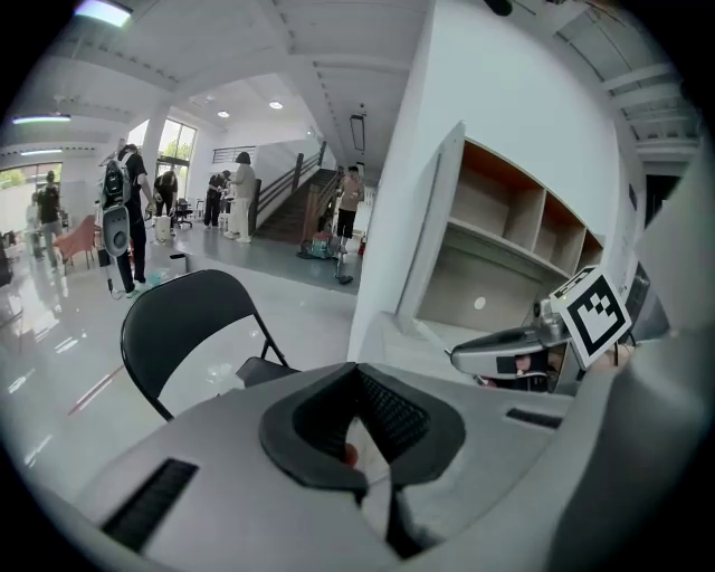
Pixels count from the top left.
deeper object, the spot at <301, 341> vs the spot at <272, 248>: spot at <272, 248>
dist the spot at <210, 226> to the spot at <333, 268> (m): 3.45
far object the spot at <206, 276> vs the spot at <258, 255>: spot at <258, 255>
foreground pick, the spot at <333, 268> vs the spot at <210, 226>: spot at <333, 268>
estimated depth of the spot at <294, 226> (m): 3.67
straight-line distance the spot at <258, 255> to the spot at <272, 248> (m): 0.48
